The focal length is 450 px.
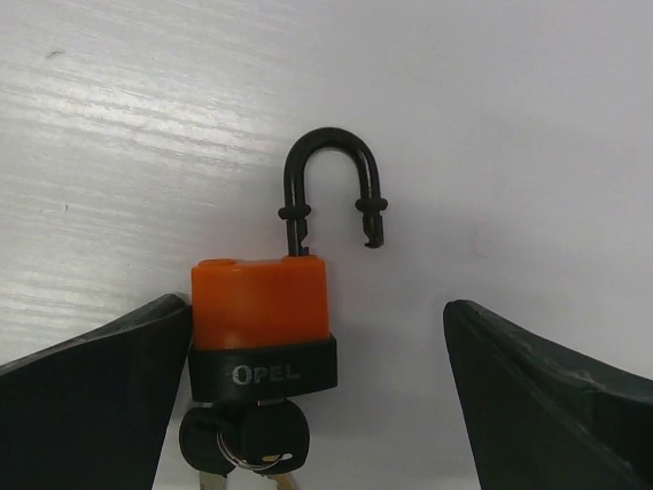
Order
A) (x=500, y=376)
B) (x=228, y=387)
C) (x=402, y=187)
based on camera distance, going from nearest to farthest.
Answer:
(x=500, y=376)
(x=228, y=387)
(x=402, y=187)

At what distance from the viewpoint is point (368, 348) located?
166 mm

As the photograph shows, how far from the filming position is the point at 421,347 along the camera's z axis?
0.17 meters

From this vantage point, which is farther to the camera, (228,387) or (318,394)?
(318,394)

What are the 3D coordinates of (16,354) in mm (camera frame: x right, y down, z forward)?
(-102, 36, 146)

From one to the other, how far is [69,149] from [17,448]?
4.09 inches

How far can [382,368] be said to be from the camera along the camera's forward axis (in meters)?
0.17

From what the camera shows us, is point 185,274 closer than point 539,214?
Yes

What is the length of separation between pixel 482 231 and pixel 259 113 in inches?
3.60

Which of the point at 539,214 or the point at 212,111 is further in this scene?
the point at 539,214

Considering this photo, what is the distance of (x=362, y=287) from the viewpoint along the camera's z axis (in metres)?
0.16

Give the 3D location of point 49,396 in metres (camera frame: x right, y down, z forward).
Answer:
(-0.045, 0.025, 0.073)

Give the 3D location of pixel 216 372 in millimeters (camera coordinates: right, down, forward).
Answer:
(-33, 38, 133)

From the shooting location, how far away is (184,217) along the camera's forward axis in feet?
0.49

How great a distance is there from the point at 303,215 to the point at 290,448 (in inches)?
3.04

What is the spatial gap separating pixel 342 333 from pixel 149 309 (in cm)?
6.9

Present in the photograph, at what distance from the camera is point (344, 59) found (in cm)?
15.3

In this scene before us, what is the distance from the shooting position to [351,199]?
0.16m

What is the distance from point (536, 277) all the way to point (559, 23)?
0.10 m

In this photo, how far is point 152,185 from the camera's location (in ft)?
0.48

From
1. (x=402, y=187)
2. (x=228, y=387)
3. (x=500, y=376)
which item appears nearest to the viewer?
(x=500, y=376)

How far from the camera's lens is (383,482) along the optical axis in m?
0.17
